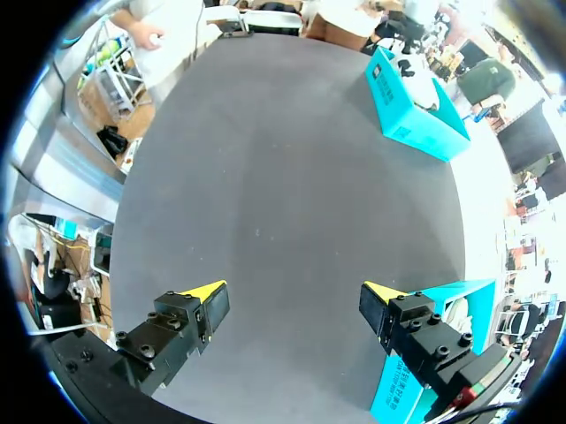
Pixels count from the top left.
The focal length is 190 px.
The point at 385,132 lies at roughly 43.3 centimeters from the camera.
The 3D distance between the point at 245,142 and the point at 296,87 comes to 24.5 centimeters.
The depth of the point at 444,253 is 39.1 centimeters.
